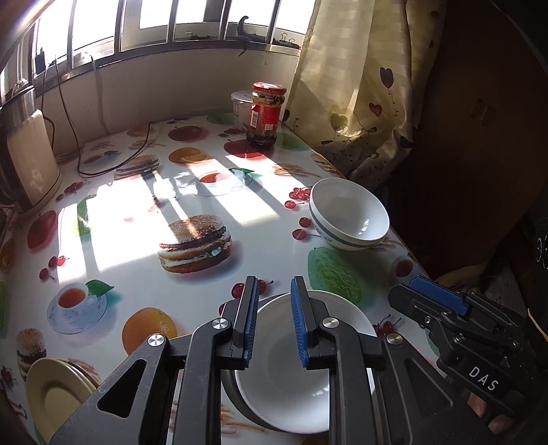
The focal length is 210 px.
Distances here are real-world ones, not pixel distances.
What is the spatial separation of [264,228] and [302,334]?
21.5 cm

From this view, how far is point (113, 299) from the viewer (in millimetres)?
178

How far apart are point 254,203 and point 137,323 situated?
22.8 cm

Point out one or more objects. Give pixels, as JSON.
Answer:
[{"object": "blue band", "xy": [335, 237]}]

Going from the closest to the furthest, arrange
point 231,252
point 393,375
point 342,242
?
point 393,375 < point 342,242 < point 231,252

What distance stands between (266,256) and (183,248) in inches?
4.07

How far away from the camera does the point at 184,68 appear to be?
0.391 meters

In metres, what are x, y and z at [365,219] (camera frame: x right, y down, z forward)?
(0.135, -0.015, 0.283)

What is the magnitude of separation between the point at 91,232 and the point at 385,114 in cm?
79.4

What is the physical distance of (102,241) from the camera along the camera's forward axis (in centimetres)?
21.8

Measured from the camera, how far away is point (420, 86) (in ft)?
1.856

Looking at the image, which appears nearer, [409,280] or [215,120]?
[409,280]

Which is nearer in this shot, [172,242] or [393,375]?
[393,375]

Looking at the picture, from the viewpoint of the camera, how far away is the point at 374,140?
0.558m

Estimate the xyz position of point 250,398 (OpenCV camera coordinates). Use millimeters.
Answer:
(-14, 110, 104)

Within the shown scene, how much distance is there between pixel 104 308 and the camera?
16.8 cm

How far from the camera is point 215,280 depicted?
0.735 ft

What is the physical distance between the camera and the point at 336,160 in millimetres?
563
